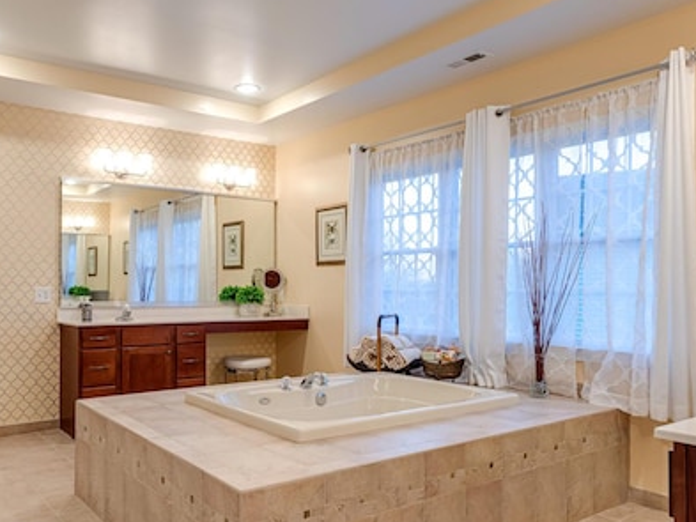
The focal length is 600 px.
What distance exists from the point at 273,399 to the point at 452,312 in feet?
4.80

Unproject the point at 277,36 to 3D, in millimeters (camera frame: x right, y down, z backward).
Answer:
(-453, -1388, -3748)

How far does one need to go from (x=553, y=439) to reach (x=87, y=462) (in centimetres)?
227

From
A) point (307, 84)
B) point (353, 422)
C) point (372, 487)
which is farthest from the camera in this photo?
point (307, 84)

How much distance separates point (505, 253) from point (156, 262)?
281 centimetres

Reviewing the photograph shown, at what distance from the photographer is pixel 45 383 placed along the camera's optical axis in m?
4.32

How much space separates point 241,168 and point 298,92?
1.13 metres

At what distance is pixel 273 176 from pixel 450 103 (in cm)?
210

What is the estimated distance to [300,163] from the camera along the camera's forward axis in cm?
559

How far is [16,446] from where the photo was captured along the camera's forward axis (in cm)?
384

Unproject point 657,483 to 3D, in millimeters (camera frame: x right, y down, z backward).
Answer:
(1553, 1141, -3263)

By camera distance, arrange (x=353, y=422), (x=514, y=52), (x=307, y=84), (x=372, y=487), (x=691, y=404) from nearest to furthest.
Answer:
(x=372, y=487)
(x=353, y=422)
(x=691, y=404)
(x=514, y=52)
(x=307, y=84)

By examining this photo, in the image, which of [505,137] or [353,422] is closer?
[353,422]

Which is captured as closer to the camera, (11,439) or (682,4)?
(682,4)

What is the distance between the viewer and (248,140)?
18.4ft

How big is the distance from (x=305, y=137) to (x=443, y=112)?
1572 millimetres

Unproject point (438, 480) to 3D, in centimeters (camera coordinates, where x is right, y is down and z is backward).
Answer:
(34, 86, -239)

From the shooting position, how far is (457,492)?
2.46m

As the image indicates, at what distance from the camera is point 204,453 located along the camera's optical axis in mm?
2183

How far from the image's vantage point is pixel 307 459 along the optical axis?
2.17 metres

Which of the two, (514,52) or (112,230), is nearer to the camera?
(514,52)

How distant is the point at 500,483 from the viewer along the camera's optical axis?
2.65m

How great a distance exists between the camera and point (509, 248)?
3883 millimetres
